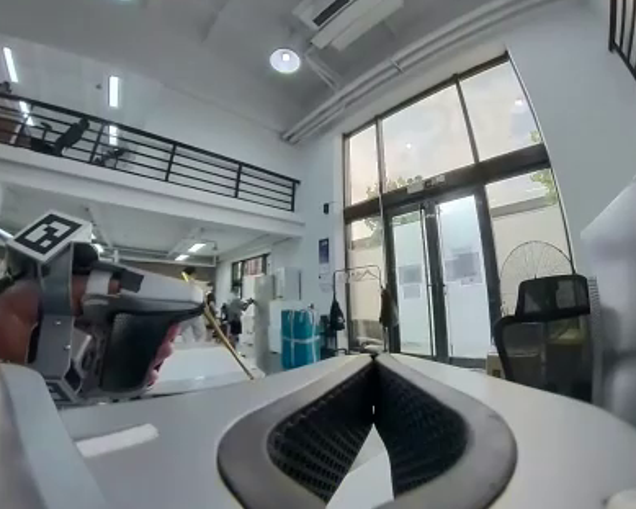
From the camera's viewpoint, the farther of point x=391, y=298 and point x=597, y=138 is point x=391, y=298.
Checking point x=471, y=153 against point x=569, y=285, the one with less depth is point x=569, y=285.
Of point x=571, y=215 and point x=367, y=300, the one farther from the camera is point x=367, y=300.
Point x=528, y=36 sits 1.82 m from the camera.
